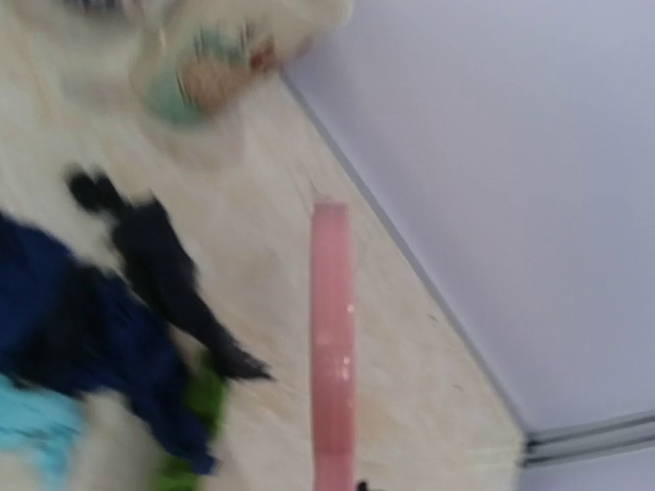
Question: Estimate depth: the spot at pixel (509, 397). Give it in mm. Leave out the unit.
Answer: 579

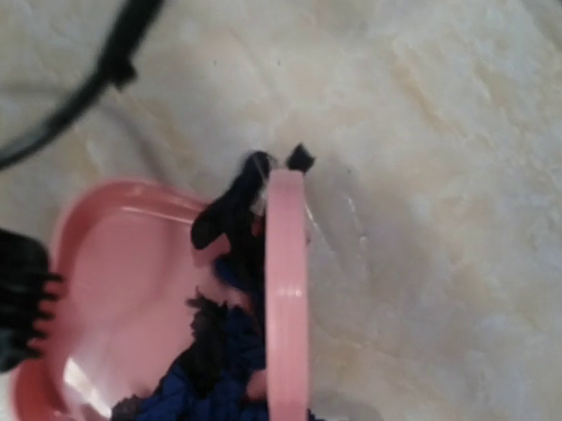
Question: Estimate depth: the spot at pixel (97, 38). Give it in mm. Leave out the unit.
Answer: 276

